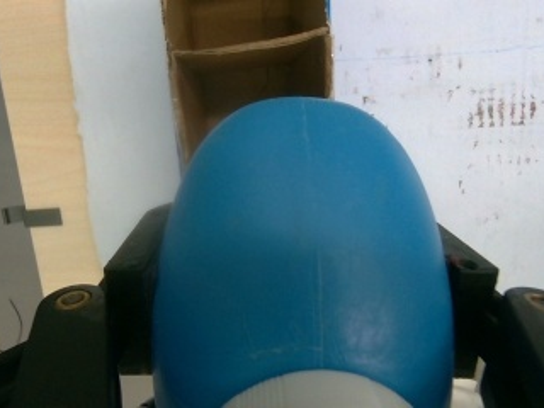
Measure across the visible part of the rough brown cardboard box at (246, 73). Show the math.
Actual size ≈ 10.1 cm
Opposite edges: (170, 82), (331, 64)
Apparent size = √((331 - 170)² + (82 - 64)²) = 162 px
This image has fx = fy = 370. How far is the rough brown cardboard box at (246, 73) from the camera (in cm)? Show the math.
Depth = focal length · actual size / apparent size = 370 · 10.1 / 162 = 23.1 cm
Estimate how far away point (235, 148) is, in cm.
8.1
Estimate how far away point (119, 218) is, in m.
0.431
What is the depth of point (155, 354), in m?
0.073
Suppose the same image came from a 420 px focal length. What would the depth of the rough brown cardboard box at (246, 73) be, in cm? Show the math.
Depth = focal length · actual size / apparent size = 420 · 10.1 / 162 = 26.2 cm
